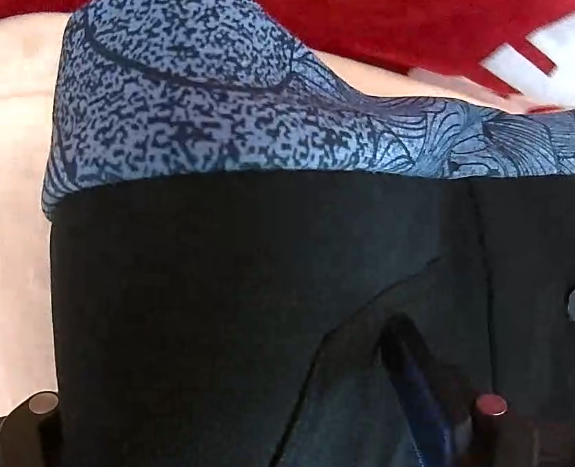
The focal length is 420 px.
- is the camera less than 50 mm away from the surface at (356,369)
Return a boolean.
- false
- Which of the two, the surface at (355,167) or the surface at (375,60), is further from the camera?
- The surface at (375,60) is the more distant one.
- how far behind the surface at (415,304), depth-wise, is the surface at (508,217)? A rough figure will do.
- I'd say 34 mm.
